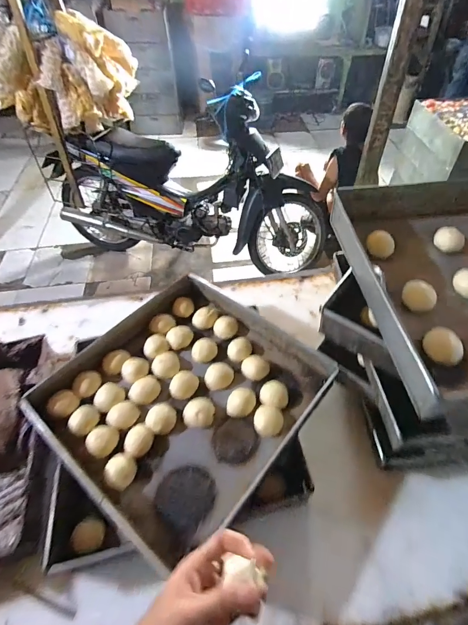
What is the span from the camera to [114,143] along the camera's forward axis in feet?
6.339

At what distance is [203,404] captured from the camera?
649mm

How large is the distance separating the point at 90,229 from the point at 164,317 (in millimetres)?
1948

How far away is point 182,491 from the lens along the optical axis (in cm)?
58.6

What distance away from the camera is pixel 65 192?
2278 mm

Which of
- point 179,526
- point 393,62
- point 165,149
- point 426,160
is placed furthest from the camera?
point 426,160

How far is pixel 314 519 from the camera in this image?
0.593 m

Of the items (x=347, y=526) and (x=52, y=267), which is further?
(x=52, y=267)

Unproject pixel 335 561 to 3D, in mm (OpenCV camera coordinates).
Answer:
(164, 393, 564)

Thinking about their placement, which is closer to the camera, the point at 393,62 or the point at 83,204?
the point at 393,62

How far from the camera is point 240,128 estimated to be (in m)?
1.747

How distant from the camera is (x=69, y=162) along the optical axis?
196.0cm

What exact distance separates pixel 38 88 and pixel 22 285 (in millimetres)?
1130

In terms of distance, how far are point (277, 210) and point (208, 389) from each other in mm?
1464

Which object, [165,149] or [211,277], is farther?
[211,277]

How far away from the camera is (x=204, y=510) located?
566mm

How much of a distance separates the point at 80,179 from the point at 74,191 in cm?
8.2

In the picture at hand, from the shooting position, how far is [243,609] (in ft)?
1.154

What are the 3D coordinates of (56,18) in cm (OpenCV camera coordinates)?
(-84.1, -140.4, 163.4)

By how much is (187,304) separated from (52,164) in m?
1.820

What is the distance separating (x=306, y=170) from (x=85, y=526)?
2196 millimetres

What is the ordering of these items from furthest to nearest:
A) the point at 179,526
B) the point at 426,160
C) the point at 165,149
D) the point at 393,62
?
the point at 426,160 > the point at 165,149 > the point at 393,62 > the point at 179,526

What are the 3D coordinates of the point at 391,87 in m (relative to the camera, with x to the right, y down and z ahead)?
(0.734, -1.047, 1.487)
